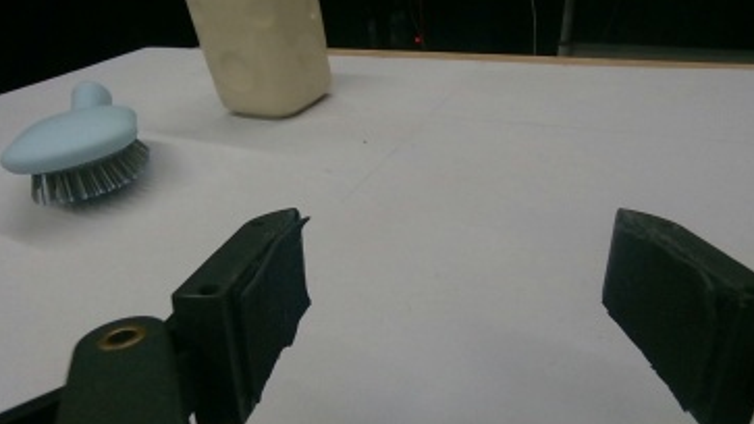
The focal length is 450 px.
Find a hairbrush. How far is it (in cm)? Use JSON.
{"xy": [82, 154], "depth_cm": 24.9}
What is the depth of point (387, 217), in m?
0.24
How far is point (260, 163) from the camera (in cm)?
30.9
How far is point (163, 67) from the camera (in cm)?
55.5
